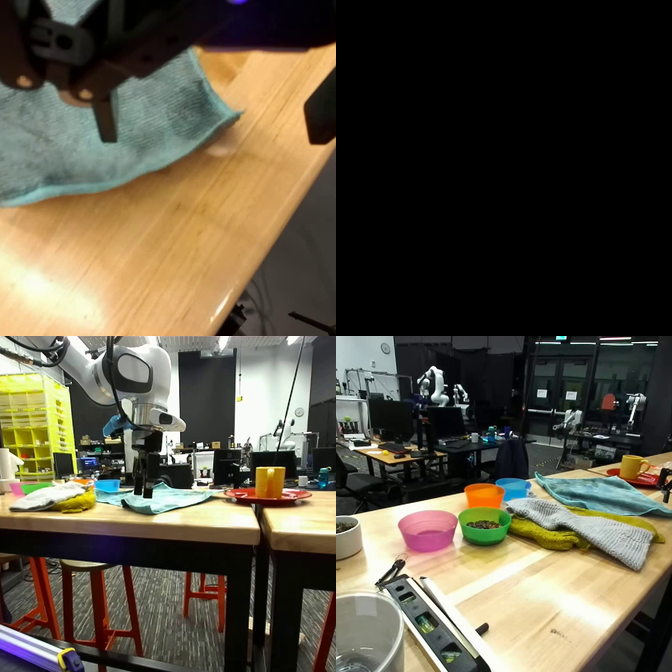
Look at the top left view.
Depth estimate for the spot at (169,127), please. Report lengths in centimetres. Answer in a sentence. From the viewpoint of this photo, the spot at (169,127) is 20.0 cm away.
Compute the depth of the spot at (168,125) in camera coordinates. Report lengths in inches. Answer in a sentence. The estimated depth of the spot at (168,125) from the camera is 7.9 in.
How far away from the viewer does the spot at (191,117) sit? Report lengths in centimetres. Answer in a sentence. The camera is separated from the spot at (191,117) by 20.2 cm.
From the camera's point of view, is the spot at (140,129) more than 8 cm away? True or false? True
